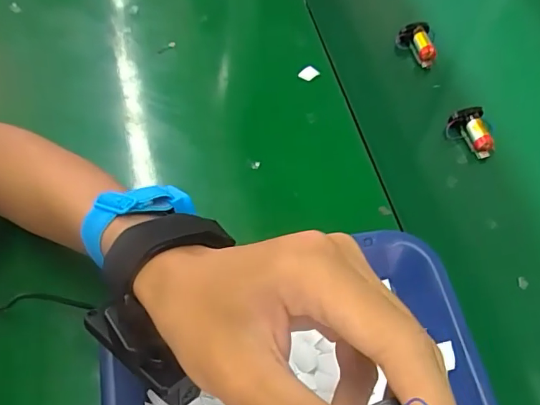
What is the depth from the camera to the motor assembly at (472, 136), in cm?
45.7
